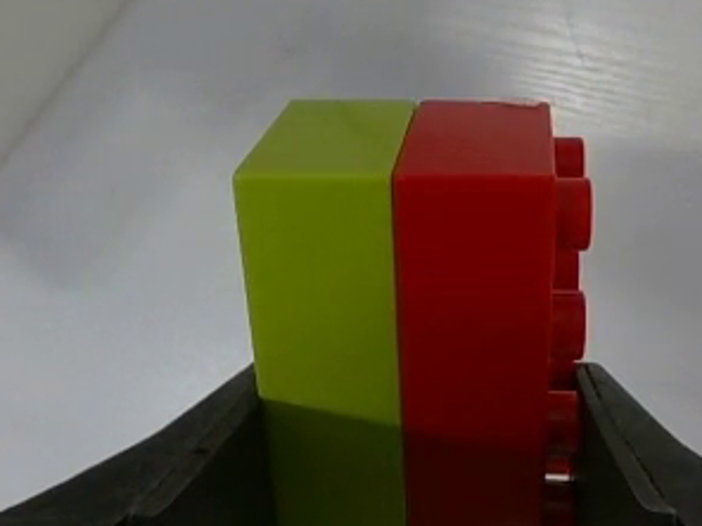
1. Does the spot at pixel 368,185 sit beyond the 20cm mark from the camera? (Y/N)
N.
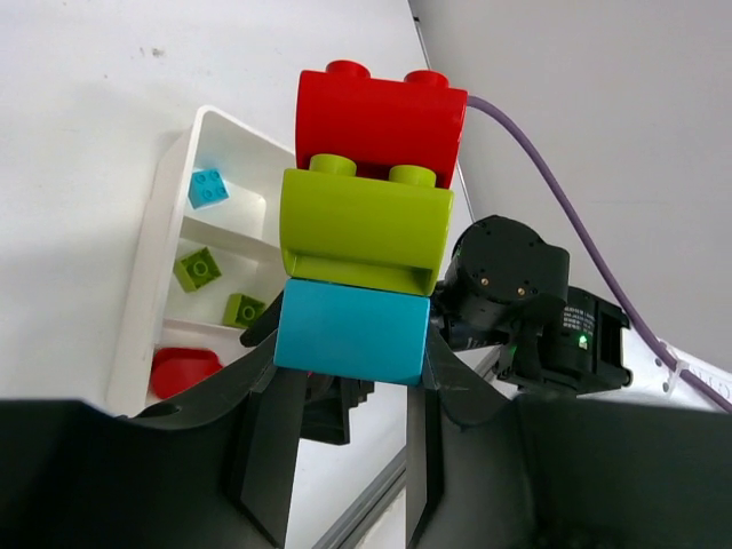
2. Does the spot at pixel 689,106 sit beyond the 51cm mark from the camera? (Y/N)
Y.
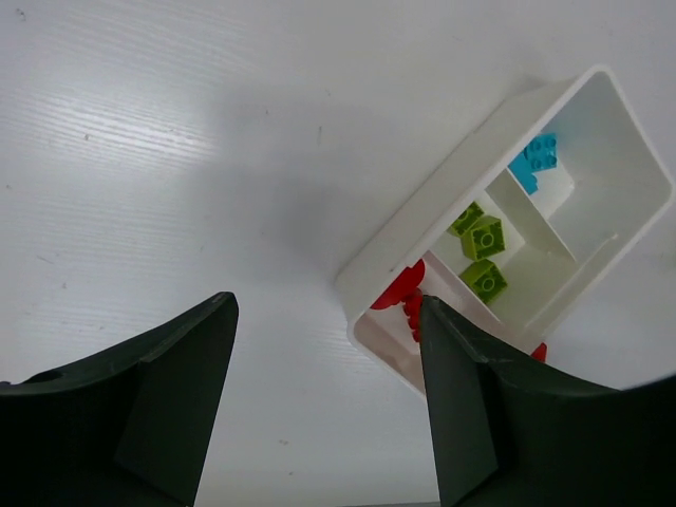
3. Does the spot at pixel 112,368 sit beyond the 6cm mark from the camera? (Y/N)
Y.
